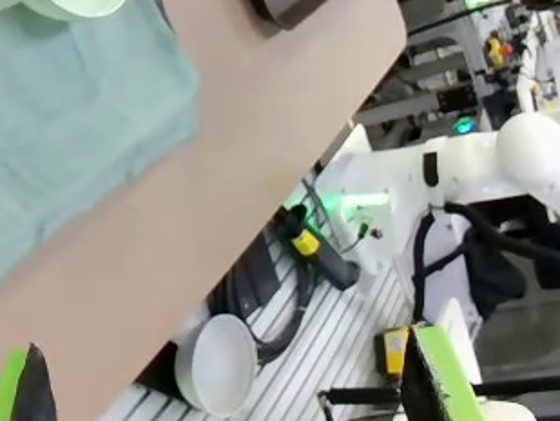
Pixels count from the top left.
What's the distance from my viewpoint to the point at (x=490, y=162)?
About 99.1 centimetres.
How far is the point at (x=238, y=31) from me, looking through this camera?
Approximately 68.3 centimetres.
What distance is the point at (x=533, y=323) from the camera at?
About 395.1 centimetres from the camera.
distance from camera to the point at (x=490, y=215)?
The depth is 299.9 centimetres.
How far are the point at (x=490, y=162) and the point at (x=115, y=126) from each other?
Just about 67.7 centimetres.
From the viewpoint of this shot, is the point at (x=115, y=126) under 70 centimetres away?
yes
